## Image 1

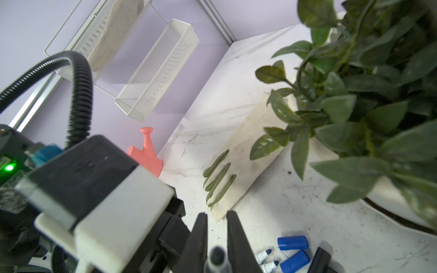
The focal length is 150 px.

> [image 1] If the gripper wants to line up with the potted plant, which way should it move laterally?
Right
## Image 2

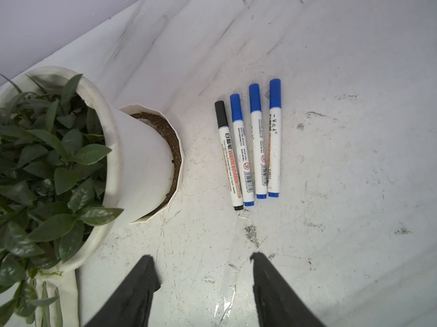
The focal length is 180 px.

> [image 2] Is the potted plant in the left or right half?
Left
